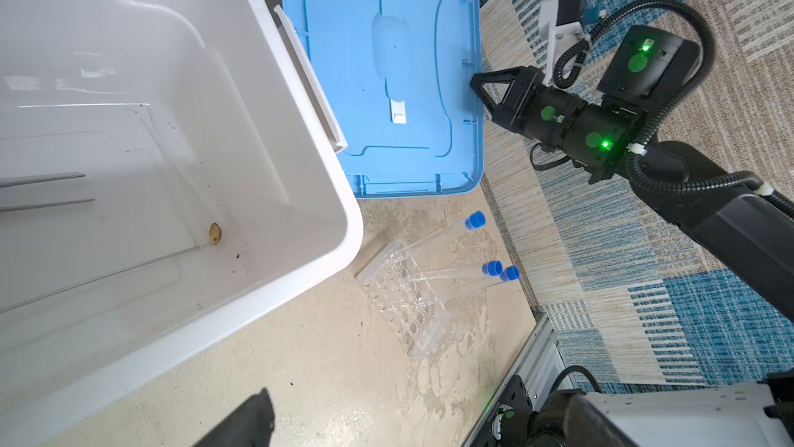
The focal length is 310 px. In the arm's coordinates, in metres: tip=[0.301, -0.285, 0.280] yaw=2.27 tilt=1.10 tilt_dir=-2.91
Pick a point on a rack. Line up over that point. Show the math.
Rack: at (406, 306)
Where the gripper would land: (216, 406)
Offset right in the picture ≈ 0.211 m
Offset up in the picture ≈ 0.118 m
Picture right, in the arm's axes = (cos(yaw), sin(yaw)) = (cos(2.27), sin(2.27)) = (-0.644, 0.765)
Picture up, in the arm's axes = (-sin(yaw), cos(yaw)) = (-0.765, -0.644)
Move = offset right × picture right + offset up × picture up = 0.211 × (-0.644, 0.765) + 0.118 × (-0.765, -0.644) = (-0.226, 0.085) m
Goal = tip + move = (0.301, -0.285) + (-0.226, 0.085) = (0.075, -0.200) m
Distance to move = √((-0.226)² + 0.085²) = 0.241 m
Lined up before the move (within 0.02 m)? 0.241 ≥ 0.02, so no
